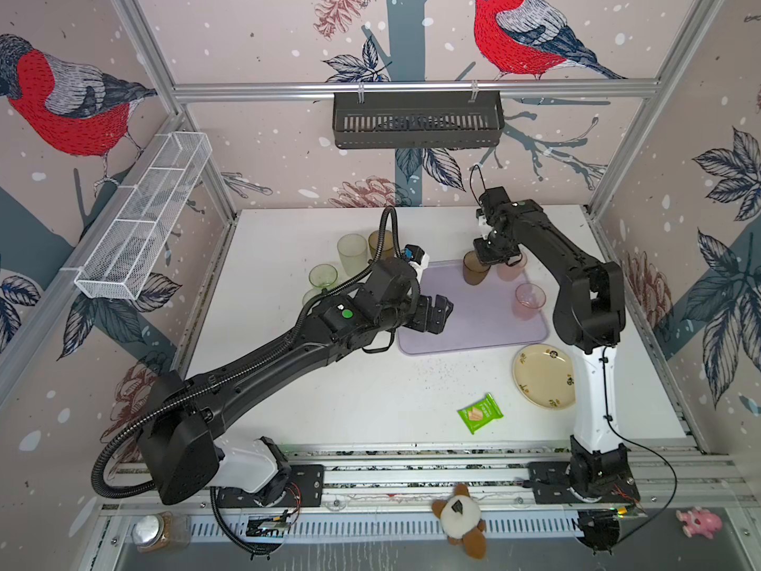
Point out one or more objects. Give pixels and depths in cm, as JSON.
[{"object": "pink smooth glass", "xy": [524, 307], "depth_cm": 92.2}, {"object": "lilac plastic tray", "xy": [483, 314], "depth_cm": 98.5}, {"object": "black corrugated cable hose", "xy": [370, 267], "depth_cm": 58.6}, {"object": "cream patterned plate", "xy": [543, 374], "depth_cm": 87.3}]
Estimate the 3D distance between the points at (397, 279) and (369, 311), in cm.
6.6
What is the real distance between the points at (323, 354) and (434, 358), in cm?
47.0
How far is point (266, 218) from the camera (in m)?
1.238
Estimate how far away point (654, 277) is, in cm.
98.0
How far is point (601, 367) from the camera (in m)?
0.617
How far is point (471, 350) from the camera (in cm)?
90.6
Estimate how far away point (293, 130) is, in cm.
105.8
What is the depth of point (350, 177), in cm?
117.9
